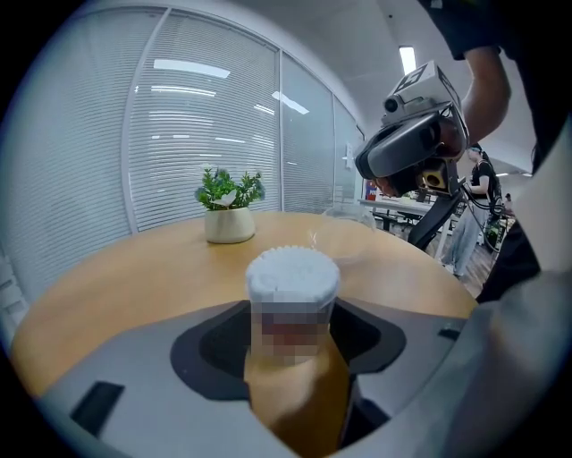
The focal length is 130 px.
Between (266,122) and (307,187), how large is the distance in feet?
2.472

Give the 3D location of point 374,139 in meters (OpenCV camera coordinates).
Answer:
(0.100, -0.104, 0.123)

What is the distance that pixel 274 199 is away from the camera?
45.33 inches

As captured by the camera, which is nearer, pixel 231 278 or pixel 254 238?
pixel 231 278

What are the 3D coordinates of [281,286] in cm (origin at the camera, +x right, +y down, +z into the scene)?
(-0.3, 2.8, 6.3)

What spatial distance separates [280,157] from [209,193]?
96.7 cm

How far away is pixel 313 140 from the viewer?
1332 millimetres

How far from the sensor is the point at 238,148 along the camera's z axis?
813 mm

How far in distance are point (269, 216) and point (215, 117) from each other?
2.464 feet

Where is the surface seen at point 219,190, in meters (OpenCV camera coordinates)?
(-0.163, -0.092, 0.292)

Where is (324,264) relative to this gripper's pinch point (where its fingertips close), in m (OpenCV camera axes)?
(0.013, -0.033, -0.035)

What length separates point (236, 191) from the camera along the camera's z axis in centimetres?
30.5

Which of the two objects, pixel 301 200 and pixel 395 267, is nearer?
pixel 395 267

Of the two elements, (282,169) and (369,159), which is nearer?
(369,159)

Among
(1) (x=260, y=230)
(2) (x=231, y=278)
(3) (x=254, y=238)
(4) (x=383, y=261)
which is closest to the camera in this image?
(2) (x=231, y=278)

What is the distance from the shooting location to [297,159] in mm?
1226

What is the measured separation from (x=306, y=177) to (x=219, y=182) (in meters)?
1.221

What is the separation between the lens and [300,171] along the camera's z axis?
129.6 centimetres

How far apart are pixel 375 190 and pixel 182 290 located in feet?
5.108

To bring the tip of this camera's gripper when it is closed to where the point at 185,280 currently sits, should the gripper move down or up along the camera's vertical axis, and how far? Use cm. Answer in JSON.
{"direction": "down", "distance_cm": 2.3}

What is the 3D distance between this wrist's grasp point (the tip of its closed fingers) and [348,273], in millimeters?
108

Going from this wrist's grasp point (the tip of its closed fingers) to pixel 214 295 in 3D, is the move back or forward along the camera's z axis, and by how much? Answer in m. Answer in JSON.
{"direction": "forward", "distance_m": 0.034}

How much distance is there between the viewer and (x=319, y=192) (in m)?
1.626

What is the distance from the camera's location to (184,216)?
26.70 inches

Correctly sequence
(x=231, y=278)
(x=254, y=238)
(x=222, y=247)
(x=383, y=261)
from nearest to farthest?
(x=231, y=278), (x=383, y=261), (x=222, y=247), (x=254, y=238)

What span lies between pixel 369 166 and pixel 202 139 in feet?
3.058

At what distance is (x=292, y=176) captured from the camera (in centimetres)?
123.2
